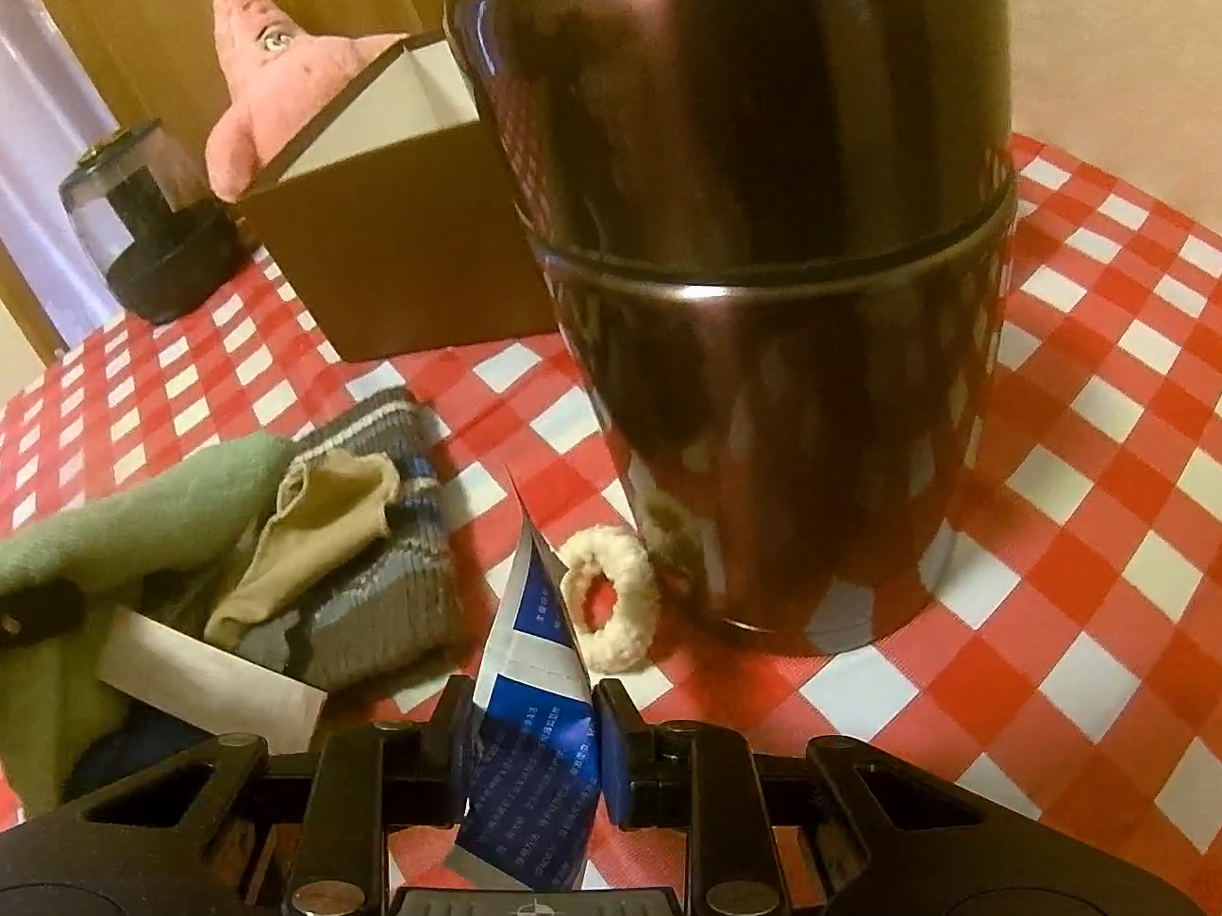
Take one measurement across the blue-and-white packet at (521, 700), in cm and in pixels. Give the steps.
Physical size ~ 2.1 cm
Edges: (473, 695), (592, 708)
Apparent size = sqrt((592 - 473)**2 + (708 - 695)**2) = 120 px
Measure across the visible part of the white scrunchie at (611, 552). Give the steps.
Physical size ~ 4.8 cm
Edges: (590, 529), (634, 667)
Apparent size = sqrt((634 - 590)**2 + (667 - 529)**2) = 145 px
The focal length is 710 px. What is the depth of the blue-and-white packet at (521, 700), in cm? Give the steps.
Distance = focal length * physical size / apparent size = 710 * 2.1 / 120 = 12.4 cm
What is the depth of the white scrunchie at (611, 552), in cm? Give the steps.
Distance = focal length * physical size / apparent size = 710 * 4.8 / 145 = 23.5 cm
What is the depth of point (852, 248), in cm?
9.8
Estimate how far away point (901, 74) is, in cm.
7.5
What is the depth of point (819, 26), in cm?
7.0
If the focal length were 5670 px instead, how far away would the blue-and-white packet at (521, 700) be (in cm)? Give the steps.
Distance = focal length * physical size / apparent size = 5670 * 2.1 / 120 = 99.2 cm
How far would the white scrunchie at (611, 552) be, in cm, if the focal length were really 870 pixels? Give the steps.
Distance = focal length * physical size / apparent size = 870 * 4.8 / 145 = 28.8 cm
